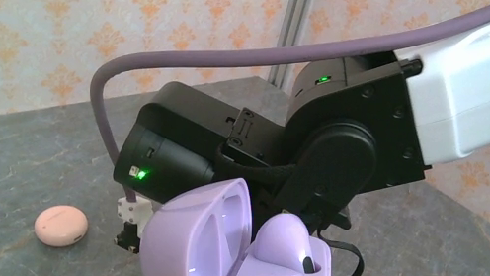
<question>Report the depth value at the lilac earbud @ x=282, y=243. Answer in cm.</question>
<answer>About 8.7 cm.</answer>
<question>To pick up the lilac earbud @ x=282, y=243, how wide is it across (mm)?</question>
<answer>I'd estimate 12 mm.</answer>
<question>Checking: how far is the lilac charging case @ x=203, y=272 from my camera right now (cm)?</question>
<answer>The camera is 7.6 cm from the lilac charging case @ x=203, y=272.</answer>
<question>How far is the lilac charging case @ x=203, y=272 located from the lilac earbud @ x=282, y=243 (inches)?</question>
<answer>That's roughly 0.8 in.</answer>
